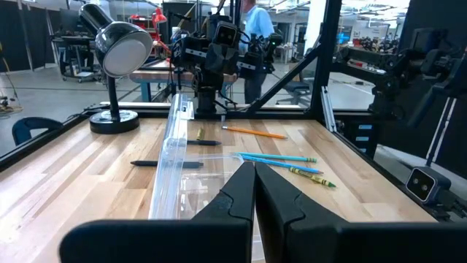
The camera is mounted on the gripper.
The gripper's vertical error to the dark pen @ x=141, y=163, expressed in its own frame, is 163 mm down.
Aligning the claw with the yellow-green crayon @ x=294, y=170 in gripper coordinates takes 106 mm to the right and 173 mm down.
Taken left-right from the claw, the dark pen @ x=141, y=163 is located 199 mm to the left.
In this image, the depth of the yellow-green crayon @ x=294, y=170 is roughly 468 mm.
